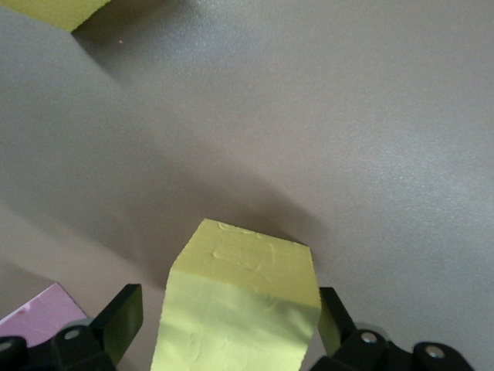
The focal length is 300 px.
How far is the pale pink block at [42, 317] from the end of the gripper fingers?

116 mm

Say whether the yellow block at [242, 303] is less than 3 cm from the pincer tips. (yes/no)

no

